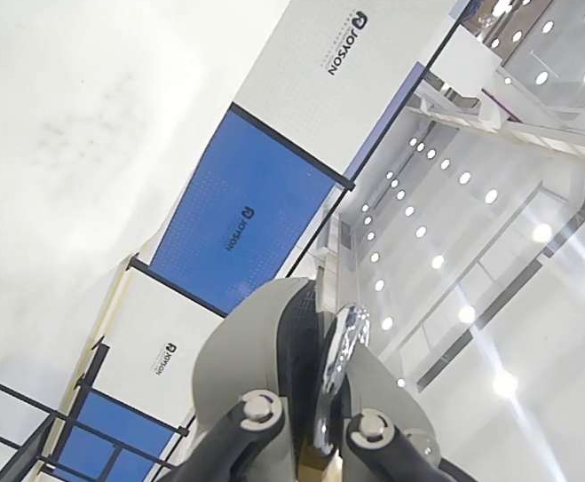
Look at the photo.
- Compute the depth difference, the point at (x=534, y=318) minus the point at (x=314, y=13).
- 6.3 m
- From where this photo was taken, how far away is the point at (x=464, y=284)?
- 11.3 m
- Which has the larger distance to the camera, the point at (x=282, y=84) or the point at (x=505, y=125)?
- the point at (x=505, y=125)
- How far is the point at (x=464, y=284) away from the point at (x=314, y=13)?
- 9.8 m
- please estimate depth for the point at (x=466, y=375)
- 9.9 m
- The point at (x=541, y=205) is how far from the camera?
- 10.7 m
